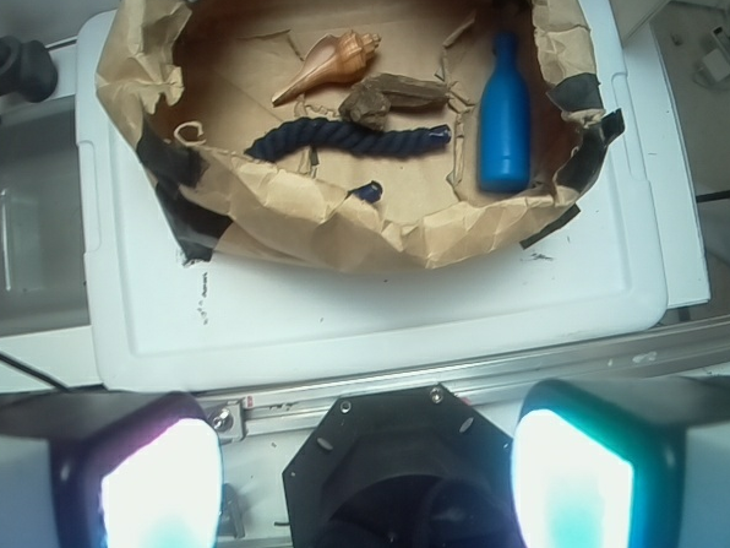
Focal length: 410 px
Q: hey which is further back, the spot at (145, 107) or the spot at (161, 321)
A: the spot at (161, 321)
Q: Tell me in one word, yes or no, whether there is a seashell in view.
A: Yes
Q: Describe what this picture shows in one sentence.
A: A paper-lined container with black tape on its edges sits on a white surface, holding a spiral seashell, a brown piece that looks like wood or stone, a dark blue twisted rope and a blue bottle, with gripper parts in the foreground.
